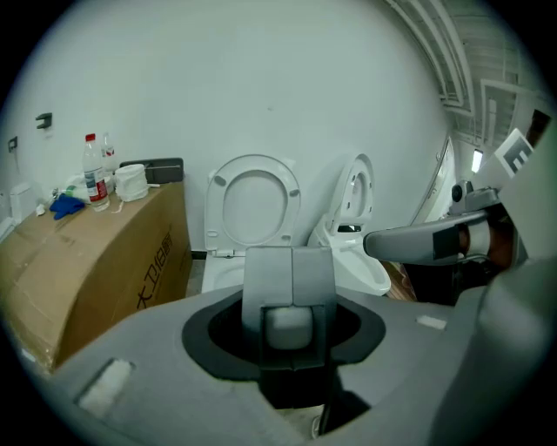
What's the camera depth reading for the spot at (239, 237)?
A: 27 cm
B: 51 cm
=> B
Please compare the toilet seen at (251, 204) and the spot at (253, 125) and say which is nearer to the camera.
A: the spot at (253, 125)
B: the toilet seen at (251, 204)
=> B
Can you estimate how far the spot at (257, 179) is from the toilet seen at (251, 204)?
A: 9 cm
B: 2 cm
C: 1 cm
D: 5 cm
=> A
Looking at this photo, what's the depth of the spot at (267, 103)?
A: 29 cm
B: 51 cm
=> B
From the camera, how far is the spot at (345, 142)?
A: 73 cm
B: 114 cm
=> A
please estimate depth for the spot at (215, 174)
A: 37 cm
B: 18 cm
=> A
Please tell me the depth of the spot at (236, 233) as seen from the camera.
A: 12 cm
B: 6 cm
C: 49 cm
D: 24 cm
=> C
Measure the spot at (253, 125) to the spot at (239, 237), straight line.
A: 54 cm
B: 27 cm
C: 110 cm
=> A
